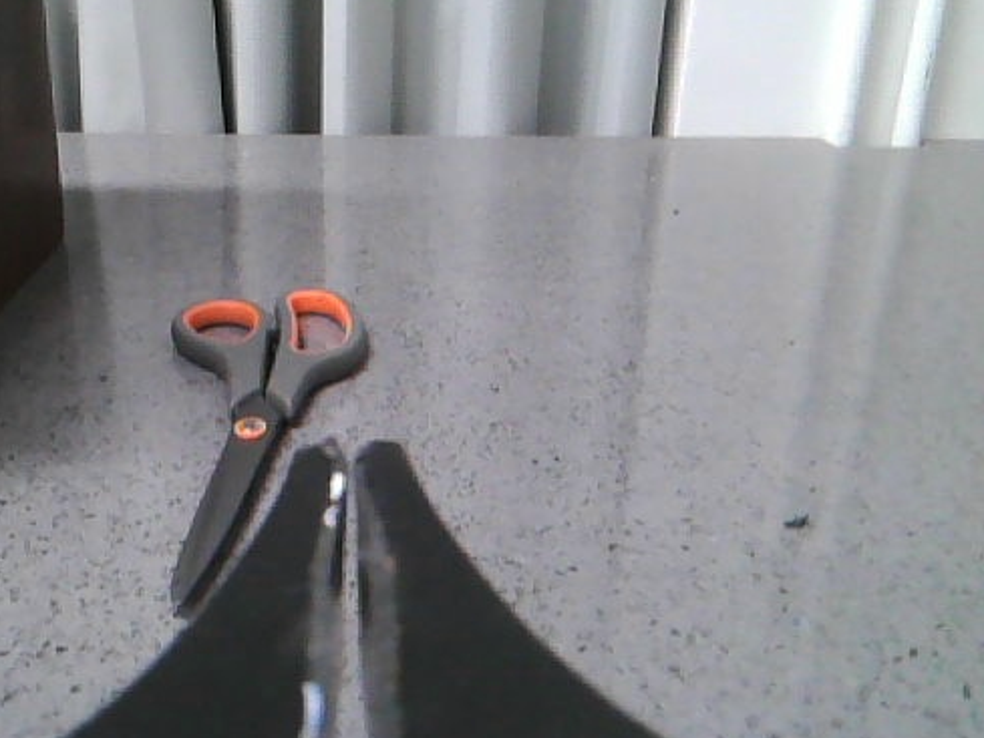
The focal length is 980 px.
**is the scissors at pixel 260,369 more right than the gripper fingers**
No

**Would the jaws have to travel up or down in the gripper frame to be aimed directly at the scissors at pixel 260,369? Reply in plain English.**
In the end effector's frame, pointing straight at the scissors at pixel 260,369 requires the gripper to move down.

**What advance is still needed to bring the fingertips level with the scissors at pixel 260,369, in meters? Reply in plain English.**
The along-axis distance from the fingertips to the scissors at pixel 260,369 works out to 0.227m.

